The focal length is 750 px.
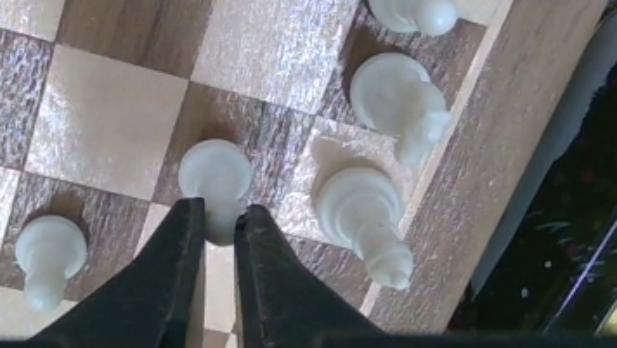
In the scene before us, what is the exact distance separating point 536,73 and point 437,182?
0.034 metres

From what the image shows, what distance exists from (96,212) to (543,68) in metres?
0.108

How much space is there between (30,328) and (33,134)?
0.051 m

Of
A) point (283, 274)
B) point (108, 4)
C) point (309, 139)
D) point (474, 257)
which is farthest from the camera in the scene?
point (474, 257)

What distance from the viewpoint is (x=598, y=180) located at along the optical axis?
7.24 inches

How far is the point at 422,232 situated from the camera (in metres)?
0.190

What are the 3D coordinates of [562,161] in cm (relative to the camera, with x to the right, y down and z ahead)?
(6.4, -0.3, 19.8)

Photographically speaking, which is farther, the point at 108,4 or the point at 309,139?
the point at 309,139

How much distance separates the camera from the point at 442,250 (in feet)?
0.634

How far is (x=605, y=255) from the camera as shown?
0.175 metres

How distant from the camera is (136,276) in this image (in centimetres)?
10.0

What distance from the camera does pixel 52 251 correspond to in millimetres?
166

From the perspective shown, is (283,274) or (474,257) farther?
(474,257)

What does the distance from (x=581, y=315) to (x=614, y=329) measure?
0.076 metres

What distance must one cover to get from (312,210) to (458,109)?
0.041 m

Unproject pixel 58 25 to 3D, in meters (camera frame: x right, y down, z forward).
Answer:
(-0.052, -0.031, 0.150)

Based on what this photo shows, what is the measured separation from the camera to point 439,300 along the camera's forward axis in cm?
19.9

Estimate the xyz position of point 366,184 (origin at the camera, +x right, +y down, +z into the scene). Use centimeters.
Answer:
(1.3, 0.2, 17.3)

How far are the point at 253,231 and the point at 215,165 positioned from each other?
4.7 cm

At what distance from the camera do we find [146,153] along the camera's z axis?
0.544 feet

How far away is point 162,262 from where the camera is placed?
0.351ft

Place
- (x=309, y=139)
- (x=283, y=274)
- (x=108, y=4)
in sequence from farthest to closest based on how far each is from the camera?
(x=309, y=139), (x=108, y=4), (x=283, y=274)
